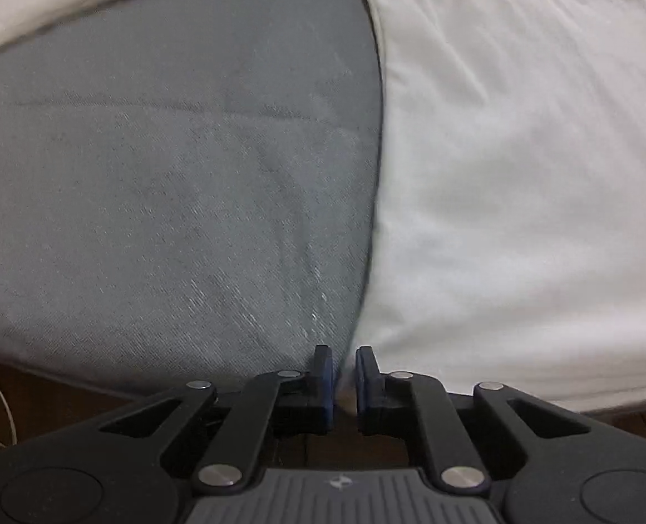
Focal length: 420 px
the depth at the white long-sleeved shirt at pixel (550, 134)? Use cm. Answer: Its depth is about 25.0 centimeters.
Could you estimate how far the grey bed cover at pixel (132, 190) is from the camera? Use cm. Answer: Somewhere near 19.8 centimeters.
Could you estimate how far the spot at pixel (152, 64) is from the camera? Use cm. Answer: I'd say 22.0 centimeters.
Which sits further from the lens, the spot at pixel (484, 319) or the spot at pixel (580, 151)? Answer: That's the spot at pixel (580, 151).
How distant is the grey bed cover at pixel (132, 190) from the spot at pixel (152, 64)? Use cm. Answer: Just about 8.6 centimeters.
